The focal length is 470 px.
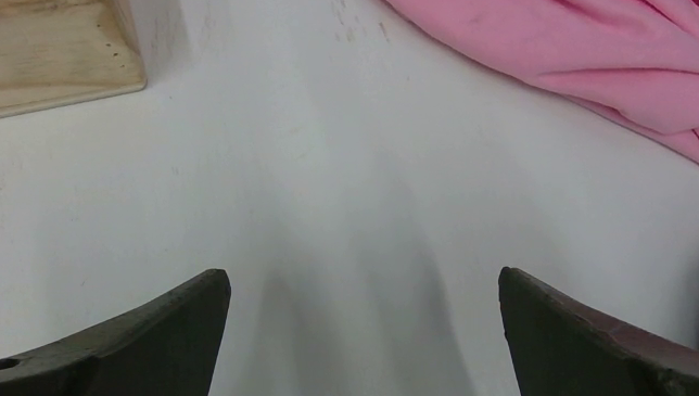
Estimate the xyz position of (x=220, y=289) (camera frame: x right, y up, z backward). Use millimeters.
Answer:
(-39, -28, -142)

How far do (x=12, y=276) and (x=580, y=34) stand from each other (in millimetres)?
272

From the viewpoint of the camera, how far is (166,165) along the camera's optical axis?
208mm

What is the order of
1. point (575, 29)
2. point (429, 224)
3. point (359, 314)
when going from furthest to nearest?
point (575, 29), point (429, 224), point (359, 314)

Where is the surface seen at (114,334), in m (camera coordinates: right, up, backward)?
(-0.046, -0.027, -0.091)

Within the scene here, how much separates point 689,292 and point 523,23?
0.501 ft

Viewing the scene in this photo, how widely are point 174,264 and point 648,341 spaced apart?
165 mm

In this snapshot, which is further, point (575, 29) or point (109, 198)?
point (575, 29)

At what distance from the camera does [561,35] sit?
0.233 metres

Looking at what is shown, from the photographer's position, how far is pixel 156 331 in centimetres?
9.9

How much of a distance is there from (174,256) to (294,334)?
0.191 ft

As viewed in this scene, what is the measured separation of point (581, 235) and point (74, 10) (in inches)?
9.06

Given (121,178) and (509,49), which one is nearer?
(121,178)

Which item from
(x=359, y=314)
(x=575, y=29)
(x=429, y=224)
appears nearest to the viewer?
(x=359, y=314)

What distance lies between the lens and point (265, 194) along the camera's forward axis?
0.208 meters

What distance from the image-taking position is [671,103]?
0.762 feet

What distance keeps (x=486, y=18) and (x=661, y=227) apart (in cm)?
13.6

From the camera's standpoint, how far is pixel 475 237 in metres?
0.210

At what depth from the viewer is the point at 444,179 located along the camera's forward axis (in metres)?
0.221

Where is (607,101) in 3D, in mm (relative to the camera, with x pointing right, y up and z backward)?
(131, 49, -235)

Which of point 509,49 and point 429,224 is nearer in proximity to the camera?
point 429,224

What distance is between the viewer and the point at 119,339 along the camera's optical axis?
8.9cm

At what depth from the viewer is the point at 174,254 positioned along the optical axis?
0.192 meters
